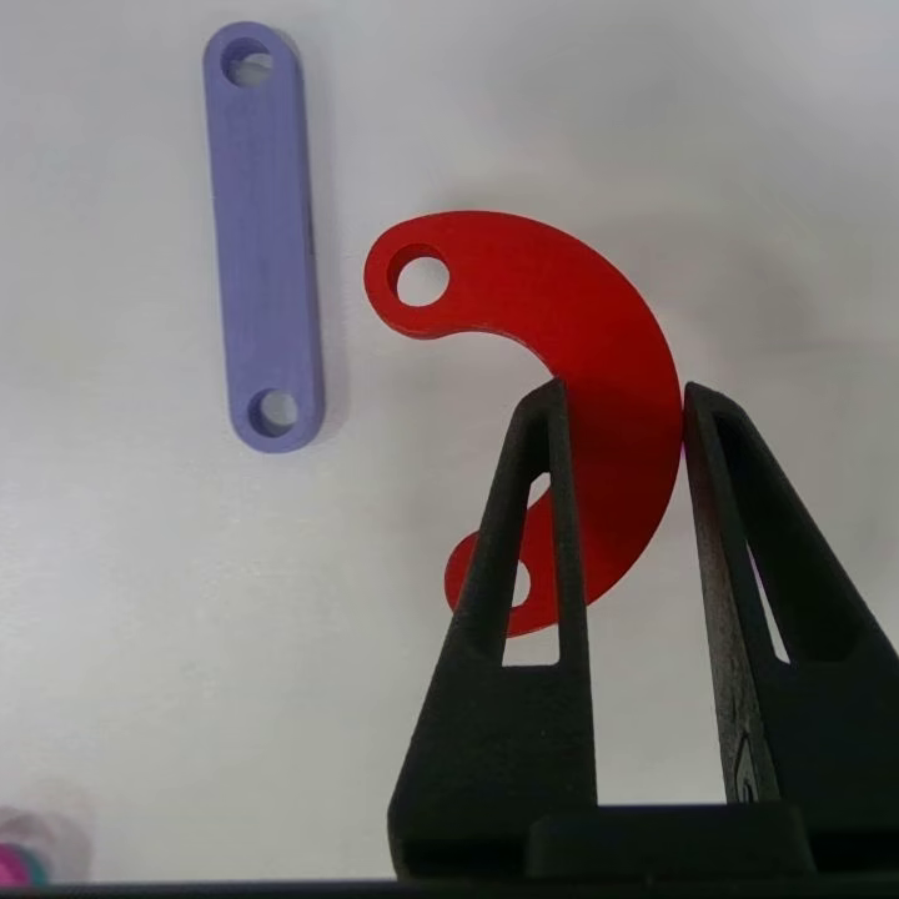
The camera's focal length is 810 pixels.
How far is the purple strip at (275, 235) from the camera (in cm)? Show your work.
Actual span ≈ 2.0 cm
Edges: (215, 240), (313, 233)
Span in the image = √((313 - 215)² + (240 - 233)²) = 98 px
Distance from the camera = focal length × actual span / span in the image = 810 × 2.0 / 98 = 16.5 cm
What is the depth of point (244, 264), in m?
0.164
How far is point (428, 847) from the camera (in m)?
0.065
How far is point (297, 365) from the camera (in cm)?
16.5
